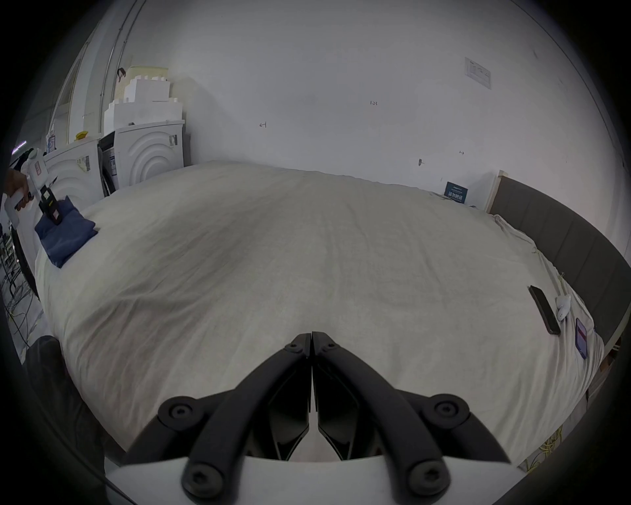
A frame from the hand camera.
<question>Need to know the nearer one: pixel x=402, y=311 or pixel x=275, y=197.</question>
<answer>Pixel x=402, y=311.</answer>
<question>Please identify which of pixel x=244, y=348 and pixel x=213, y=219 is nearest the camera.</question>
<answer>Pixel x=244, y=348.</answer>
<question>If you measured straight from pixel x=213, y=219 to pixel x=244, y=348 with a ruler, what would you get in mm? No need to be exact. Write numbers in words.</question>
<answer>Two hundred ninety-four millimetres.</answer>
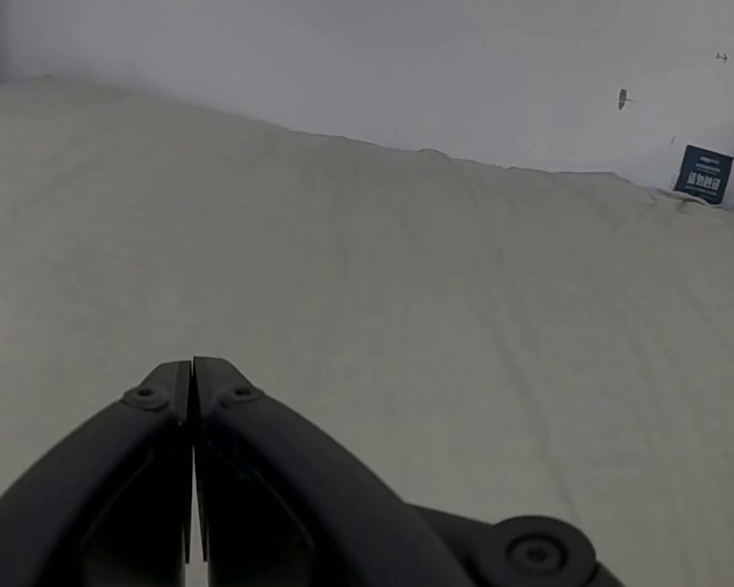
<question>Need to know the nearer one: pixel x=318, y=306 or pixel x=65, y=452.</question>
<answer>Pixel x=65, y=452.</answer>
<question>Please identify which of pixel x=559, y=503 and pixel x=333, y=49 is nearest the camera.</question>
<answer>Pixel x=559, y=503.</answer>
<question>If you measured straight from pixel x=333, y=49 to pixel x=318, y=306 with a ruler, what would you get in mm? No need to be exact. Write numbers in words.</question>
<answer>Six hundred seventy-six millimetres.</answer>
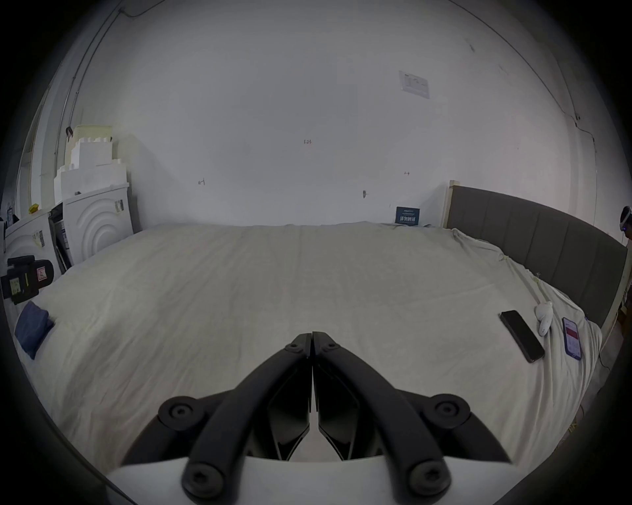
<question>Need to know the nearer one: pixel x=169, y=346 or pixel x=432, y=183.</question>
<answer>Pixel x=169, y=346.</answer>
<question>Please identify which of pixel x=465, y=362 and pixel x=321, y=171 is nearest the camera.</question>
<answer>Pixel x=465, y=362.</answer>
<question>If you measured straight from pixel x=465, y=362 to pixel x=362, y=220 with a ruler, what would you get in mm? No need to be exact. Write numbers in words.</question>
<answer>Nine hundred seventy-one millimetres.</answer>
